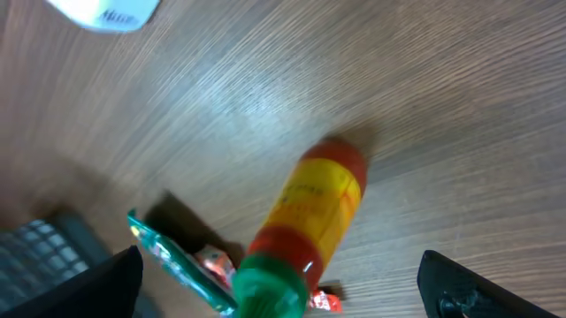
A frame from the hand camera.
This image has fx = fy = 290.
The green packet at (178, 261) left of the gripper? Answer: Yes.
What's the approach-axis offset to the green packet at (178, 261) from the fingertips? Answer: 8.2 in.
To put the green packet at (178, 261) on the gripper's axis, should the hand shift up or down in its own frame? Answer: Down.
